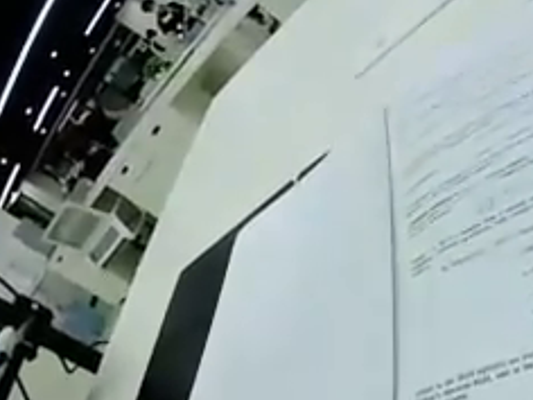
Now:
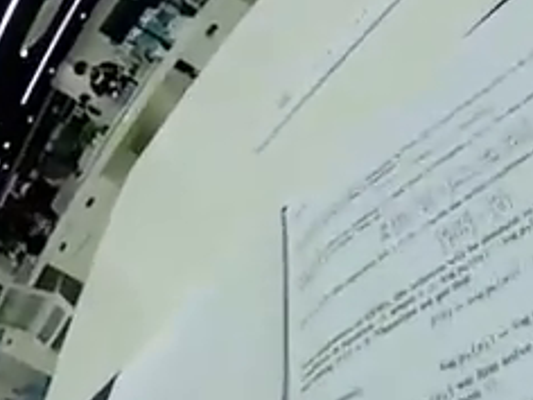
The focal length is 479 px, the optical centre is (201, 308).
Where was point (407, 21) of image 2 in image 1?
[470, 0]
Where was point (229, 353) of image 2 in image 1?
[346, 181]
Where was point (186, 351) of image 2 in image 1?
[308, 190]
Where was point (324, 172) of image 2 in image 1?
[410, 84]
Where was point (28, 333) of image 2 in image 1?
[80, 251]
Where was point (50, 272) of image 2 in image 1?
[109, 193]
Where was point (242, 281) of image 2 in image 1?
[353, 145]
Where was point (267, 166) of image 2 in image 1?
[365, 84]
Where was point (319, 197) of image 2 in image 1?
[407, 97]
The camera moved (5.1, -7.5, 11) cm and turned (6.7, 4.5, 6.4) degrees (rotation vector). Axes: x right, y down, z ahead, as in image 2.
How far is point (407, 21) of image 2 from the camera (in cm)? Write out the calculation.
Match in image 1: (470, 0)
Lens distortion: too large to triangulate
Depth by eye ≈ 20.4 cm
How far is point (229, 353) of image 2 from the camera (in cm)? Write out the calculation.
Match in image 1: (346, 181)
Lens distortion: too large to triangulate
Depth by eye ≈ 19.6 cm
